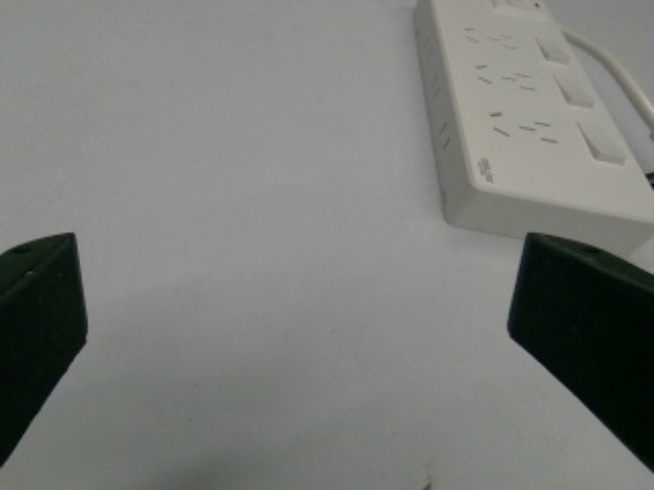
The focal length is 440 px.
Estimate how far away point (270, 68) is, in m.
0.26
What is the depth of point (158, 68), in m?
0.24
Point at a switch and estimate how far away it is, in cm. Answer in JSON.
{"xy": [605, 152], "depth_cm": 20.4}
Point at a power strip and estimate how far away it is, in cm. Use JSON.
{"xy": [540, 172], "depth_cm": 19.3}
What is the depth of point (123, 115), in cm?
21.3
